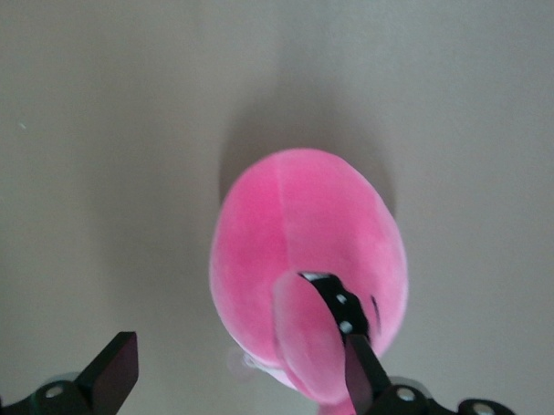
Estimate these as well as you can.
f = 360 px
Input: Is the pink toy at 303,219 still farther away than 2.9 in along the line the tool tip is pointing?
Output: nope
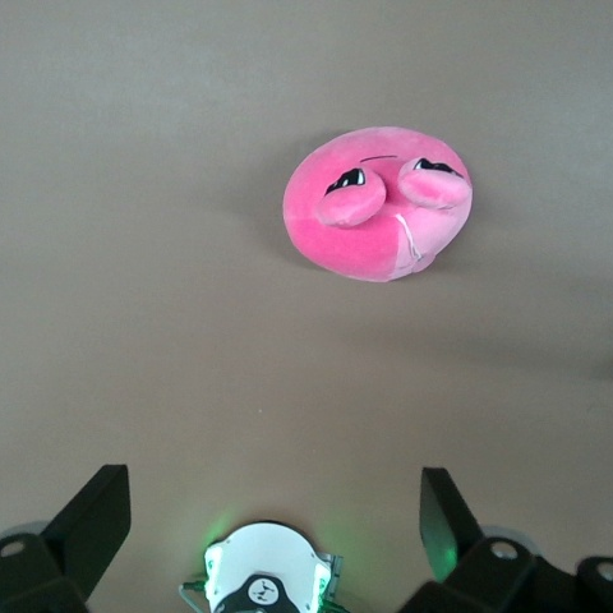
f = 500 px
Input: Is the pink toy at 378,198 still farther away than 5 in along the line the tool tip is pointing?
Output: yep
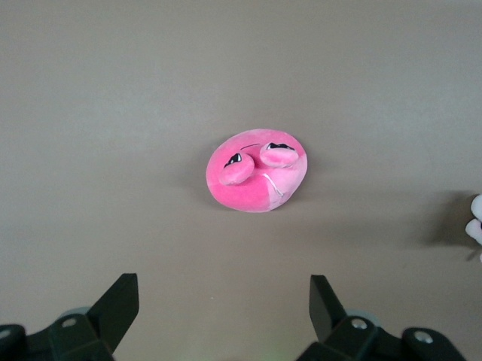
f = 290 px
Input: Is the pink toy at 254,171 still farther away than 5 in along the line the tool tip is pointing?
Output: yep
